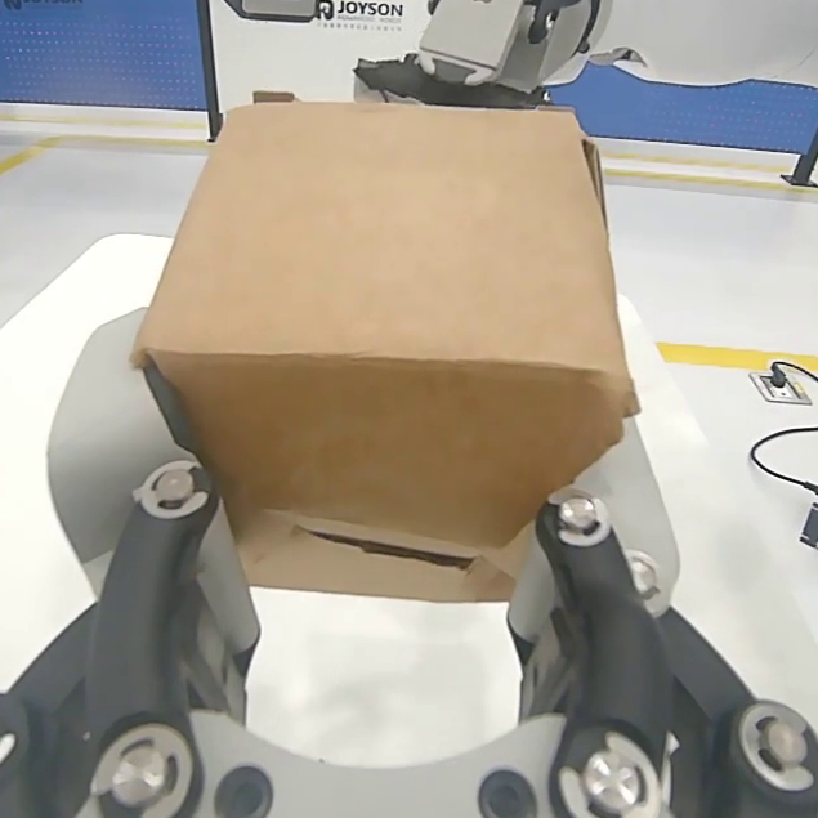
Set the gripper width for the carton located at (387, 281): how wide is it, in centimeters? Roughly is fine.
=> 7 centimeters
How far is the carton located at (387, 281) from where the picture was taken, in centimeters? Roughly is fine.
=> 9 centimeters
